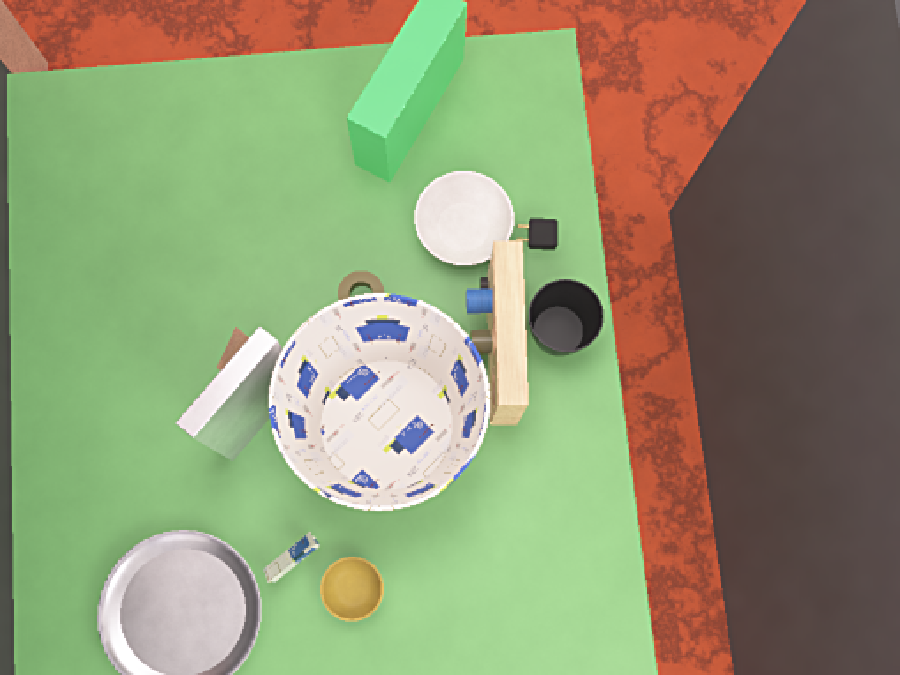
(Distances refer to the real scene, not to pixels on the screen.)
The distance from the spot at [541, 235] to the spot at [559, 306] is 10.0 centimetres.
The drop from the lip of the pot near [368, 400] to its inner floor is 17.1 centimetres.
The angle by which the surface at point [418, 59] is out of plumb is 89°.
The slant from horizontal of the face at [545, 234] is 1°.
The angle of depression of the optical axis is 75°.
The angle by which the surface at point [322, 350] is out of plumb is 12°.
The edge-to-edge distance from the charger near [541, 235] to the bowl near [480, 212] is 1.8 centimetres.
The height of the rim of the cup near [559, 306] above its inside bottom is 7.3 centimetres.
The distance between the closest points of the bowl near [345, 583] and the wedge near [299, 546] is 3.1 centimetres.
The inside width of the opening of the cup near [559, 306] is 9.3 centimetres.
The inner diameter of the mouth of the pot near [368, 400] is 24.5 centimetres.
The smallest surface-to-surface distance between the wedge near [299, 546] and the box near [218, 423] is 13.8 centimetres.
